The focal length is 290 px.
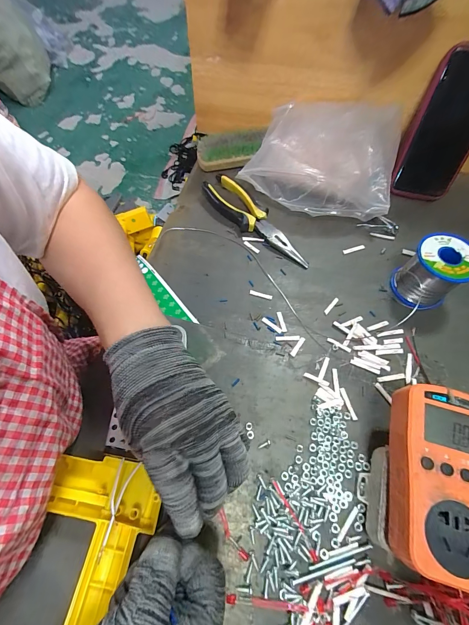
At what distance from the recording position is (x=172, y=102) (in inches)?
80.32

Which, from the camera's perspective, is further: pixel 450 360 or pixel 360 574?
pixel 450 360

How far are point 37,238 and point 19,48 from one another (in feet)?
7.795

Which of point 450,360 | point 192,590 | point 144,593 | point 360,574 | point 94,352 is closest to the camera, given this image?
point 144,593

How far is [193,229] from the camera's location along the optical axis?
16.19 inches

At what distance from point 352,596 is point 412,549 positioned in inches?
3.14

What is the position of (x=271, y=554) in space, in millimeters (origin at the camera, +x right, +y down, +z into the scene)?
(31, 206, 242)

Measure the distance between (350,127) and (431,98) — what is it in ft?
0.370

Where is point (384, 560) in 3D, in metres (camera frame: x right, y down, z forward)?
(0.125, 0.209, 0.243)

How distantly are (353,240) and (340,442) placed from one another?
10.55 inches

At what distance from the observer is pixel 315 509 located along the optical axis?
25.7cm

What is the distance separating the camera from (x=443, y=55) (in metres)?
0.371

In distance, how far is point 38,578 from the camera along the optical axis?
0.230 meters

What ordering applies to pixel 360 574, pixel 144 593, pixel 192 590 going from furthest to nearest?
pixel 360 574 > pixel 192 590 > pixel 144 593

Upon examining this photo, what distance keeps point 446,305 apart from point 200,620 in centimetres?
39.1

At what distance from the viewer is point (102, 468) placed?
265mm

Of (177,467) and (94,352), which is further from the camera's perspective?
(94,352)

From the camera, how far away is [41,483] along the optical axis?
7.74 inches

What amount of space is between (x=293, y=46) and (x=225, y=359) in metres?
0.421

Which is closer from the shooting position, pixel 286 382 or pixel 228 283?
pixel 286 382

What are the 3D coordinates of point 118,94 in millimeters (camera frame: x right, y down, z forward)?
(-919, -1711, 2217)

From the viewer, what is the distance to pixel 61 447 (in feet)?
0.711

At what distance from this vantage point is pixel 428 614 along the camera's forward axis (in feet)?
0.752
